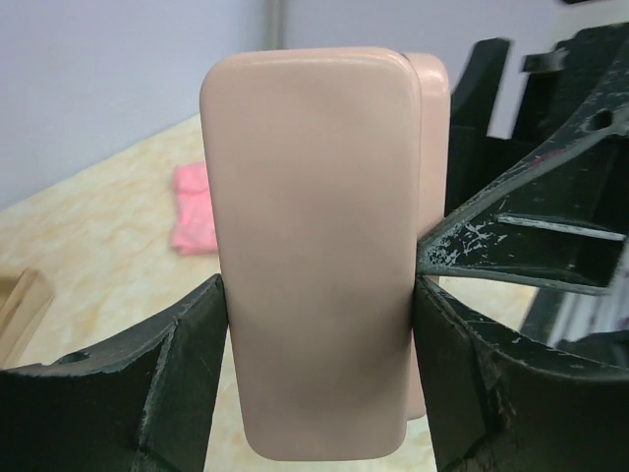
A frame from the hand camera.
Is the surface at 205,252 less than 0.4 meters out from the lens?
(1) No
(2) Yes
(1)
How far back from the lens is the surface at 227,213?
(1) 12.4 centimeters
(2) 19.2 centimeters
(1)
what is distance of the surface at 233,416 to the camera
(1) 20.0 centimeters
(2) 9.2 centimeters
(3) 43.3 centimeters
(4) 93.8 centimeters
(3)
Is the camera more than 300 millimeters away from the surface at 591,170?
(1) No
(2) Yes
(1)
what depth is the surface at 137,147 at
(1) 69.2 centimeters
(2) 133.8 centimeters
(1)
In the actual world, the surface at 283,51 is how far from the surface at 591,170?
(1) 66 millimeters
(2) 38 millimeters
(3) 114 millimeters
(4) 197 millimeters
(3)
